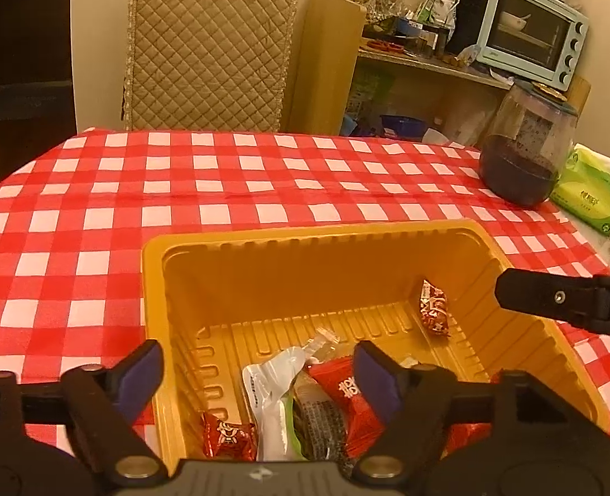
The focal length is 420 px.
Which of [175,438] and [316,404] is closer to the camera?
[175,438]

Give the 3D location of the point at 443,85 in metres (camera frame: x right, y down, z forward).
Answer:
(0.519, -0.589, 1.388)

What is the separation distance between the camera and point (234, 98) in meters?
1.055

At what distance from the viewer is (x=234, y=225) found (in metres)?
0.378

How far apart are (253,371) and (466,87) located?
4.454 ft

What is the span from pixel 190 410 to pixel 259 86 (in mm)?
1006

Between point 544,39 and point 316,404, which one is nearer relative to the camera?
point 316,404

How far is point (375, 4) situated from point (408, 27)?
111 mm

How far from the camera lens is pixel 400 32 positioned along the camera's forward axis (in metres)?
1.037

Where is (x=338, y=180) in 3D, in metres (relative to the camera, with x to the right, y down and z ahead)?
(0.040, -0.080, 0.489)

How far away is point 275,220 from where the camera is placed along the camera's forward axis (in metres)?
0.396

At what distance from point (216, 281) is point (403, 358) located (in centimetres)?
15.1

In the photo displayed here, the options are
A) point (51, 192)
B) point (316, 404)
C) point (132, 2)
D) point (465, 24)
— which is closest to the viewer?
point (316, 404)

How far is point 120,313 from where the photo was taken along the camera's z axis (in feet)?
0.925

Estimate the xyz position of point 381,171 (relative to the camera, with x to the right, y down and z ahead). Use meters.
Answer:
(0.101, -0.100, 0.533)

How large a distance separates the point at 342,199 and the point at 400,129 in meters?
0.903

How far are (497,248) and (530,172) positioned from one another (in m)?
0.256

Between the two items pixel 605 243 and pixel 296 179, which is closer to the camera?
pixel 296 179

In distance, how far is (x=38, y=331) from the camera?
0.249 m

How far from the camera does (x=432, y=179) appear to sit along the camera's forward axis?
1.787 ft

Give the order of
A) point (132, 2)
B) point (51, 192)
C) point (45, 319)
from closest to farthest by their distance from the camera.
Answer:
1. point (45, 319)
2. point (51, 192)
3. point (132, 2)

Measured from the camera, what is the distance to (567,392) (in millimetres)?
240

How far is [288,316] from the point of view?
1.021 feet
